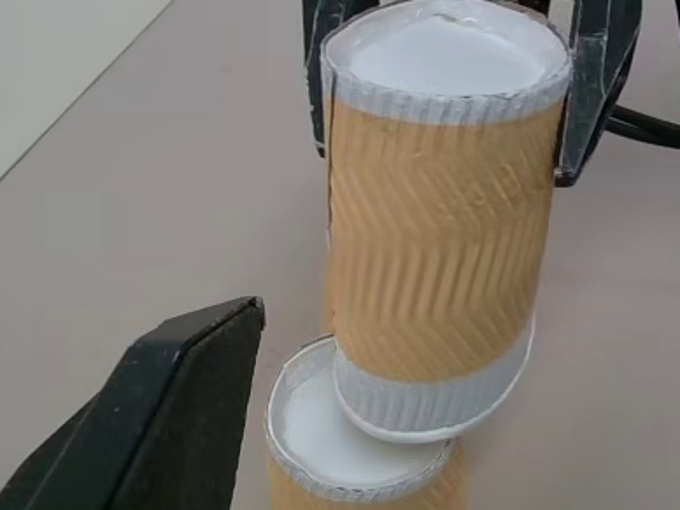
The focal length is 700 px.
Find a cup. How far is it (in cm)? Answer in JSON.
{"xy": [446, 88], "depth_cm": 12.7}
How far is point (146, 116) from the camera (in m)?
0.406
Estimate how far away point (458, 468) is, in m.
0.181
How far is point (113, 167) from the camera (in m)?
0.370
